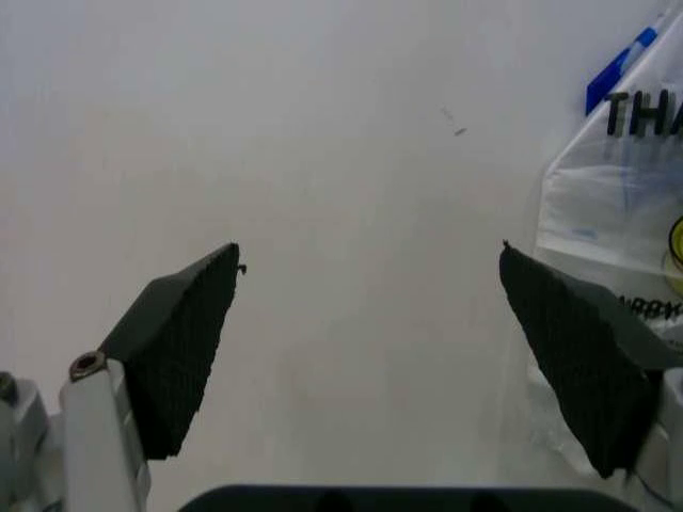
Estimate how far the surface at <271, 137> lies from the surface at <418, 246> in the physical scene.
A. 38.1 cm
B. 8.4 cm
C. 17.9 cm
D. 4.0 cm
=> C
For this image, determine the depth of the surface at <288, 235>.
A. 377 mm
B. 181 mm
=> A
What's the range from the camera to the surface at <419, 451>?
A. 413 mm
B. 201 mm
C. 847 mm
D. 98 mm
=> A
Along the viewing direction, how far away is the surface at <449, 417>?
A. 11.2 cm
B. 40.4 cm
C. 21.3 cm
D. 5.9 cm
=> B
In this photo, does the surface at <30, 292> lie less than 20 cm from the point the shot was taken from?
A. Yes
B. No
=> B
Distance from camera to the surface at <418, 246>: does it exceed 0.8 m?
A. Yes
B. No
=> B
